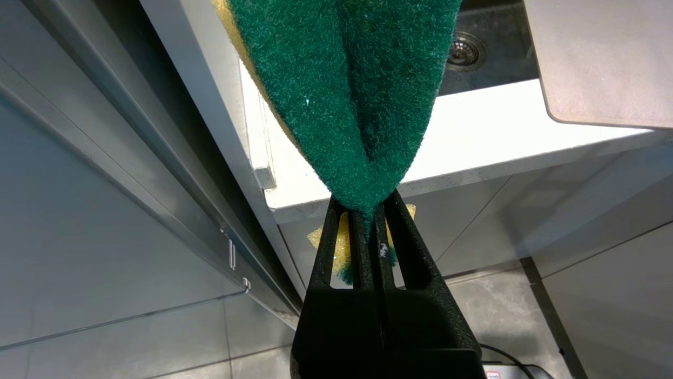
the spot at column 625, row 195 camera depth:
665mm
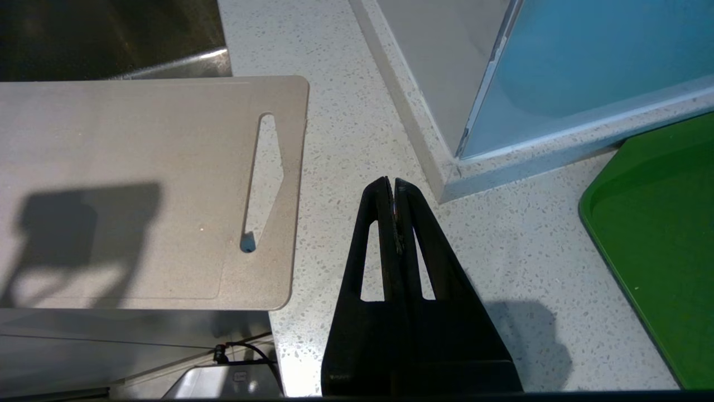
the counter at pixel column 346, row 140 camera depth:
374mm
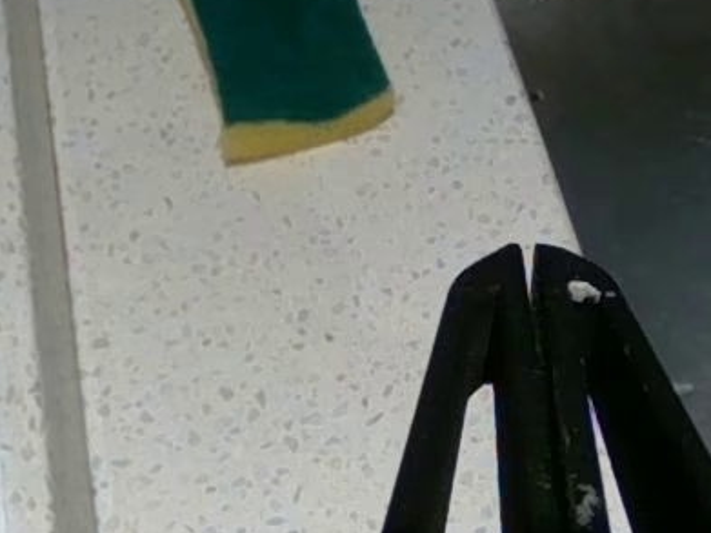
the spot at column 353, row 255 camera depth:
362mm
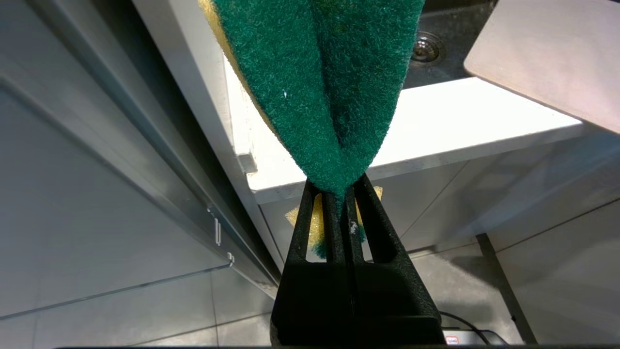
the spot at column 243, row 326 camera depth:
1037mm
